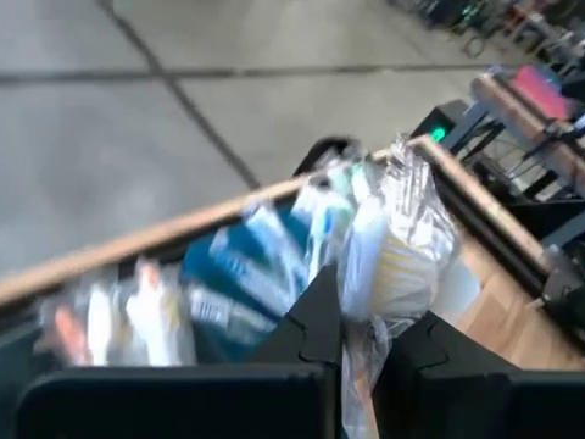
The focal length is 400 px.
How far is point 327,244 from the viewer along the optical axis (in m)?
0.328

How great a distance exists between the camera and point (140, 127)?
1.707m

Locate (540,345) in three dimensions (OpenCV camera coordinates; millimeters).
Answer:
(356, 181, 544)

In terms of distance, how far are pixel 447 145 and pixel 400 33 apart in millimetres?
3816

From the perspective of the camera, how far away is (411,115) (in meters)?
3.267

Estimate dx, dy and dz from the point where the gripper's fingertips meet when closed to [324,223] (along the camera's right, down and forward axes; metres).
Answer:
(0.011, -0.016, 0.215)

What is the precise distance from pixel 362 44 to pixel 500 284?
3.715 meters

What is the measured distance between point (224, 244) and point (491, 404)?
0.873 ft

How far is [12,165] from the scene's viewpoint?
4.332 ft

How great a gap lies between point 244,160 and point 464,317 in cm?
151.9

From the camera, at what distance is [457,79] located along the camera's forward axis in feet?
15.571

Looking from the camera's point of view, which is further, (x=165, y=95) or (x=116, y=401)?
(x=165, y=95)

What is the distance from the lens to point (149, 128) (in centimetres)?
172.6

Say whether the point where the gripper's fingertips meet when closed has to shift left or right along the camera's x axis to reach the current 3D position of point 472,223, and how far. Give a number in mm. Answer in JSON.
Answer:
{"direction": "right", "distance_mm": 289}

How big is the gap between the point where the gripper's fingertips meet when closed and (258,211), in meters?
0.203

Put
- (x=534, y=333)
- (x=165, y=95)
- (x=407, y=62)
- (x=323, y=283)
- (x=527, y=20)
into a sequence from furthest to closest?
(x=527, y=20), (x=407, y=62), (x=165, y=95), (x=534, y=333), (x=323, y=283)

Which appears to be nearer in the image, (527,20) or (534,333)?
(534,333)

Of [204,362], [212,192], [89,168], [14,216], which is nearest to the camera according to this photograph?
[204,362]

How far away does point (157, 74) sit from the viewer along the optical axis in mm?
1998

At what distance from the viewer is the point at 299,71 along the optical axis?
2790 millimetres

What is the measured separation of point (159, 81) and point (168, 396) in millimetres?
2160

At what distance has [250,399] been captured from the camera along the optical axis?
0.035 meters

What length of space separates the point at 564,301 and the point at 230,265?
560mm

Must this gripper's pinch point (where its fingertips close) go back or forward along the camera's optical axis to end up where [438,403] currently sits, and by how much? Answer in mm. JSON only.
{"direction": "back", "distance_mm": 60}

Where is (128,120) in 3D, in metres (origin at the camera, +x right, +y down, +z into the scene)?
(-0.692, -0.420, 1.698)

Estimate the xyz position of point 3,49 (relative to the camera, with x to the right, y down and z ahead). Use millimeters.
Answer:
(-1157, -680, 1622)

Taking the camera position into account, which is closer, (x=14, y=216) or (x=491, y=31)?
(x=14, y=216)
